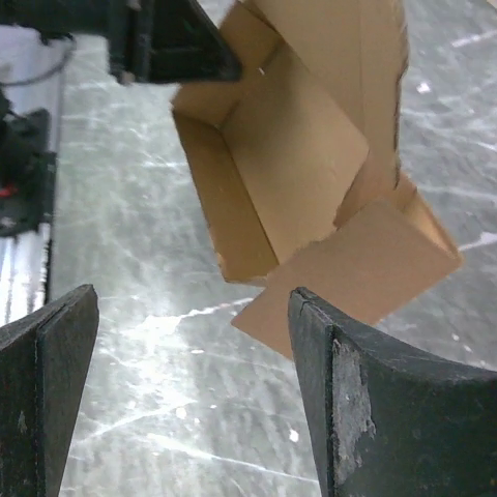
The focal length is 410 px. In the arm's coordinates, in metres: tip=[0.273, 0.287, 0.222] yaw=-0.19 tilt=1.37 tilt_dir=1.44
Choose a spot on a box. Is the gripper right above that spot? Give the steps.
Box: at (310, 204)
Spot straight below the gripper: (276, 382)
Gap right in the image ≈ 0.043 m
Gap up in the image ≈ 0.083 m
Image right, in the arm's axes = (cos(yaw), sin(yaw)) = (cos(-0.19), sin(-0.19)) = (0.982, -0.189)
Image up, in the arm's axes = (-sin(yaw), cos(yaw)) = (0.189, 0.982)
Move = gap right · image right + gap up · image up = 0.043 · (0.982, -0.189) + 0.083 · (0.189, 0.982) = (0.058, 0.073) m
Target = tip + move = (0.273, 0.287) + (0.058, 0.073) = (0.331, 0.360) m
Length of the move = √(0.058² + 0.073²) = 0.093 m
Lined up (within 0.02 m)? 0.093 ≥ 0.02, so no
